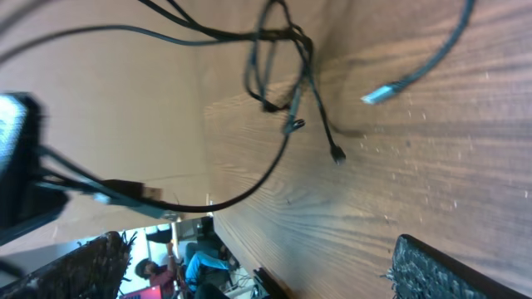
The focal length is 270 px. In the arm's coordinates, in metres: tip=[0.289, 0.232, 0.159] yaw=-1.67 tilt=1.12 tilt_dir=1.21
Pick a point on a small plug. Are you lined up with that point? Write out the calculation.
Small plug: pixel (385, 91)
Spot straight below the gripper: (506, 181)
Error right in the picture ~ -0.097 m
Error up in the picture ~ 0.057 m
Picture right, in the arm's axes = (cos(yaw), sin(yaw)) = (cos(-1.67), sin(-1.67)) = (-0.099, -0.995)
Picture up, in the arm's axes = (-sin(yaw), cos(yaw)) = (0.995, -0.099)
Move = error right * picture right + error up * picture up = -0.097 * (-0.099, -0.995) + 0.057 * (0.995, -0.099) = (0.066, 0.091) m
Goal = tip + move = (0.289, 0.232) + (0.066, 0.091) = (0.355, 0.323) m
Distance to move = sqrt(0.066**2 + 0.091**2) = 0.112 m
Lined up (within 0.02 m)? 0.112 >= 0.02, so no
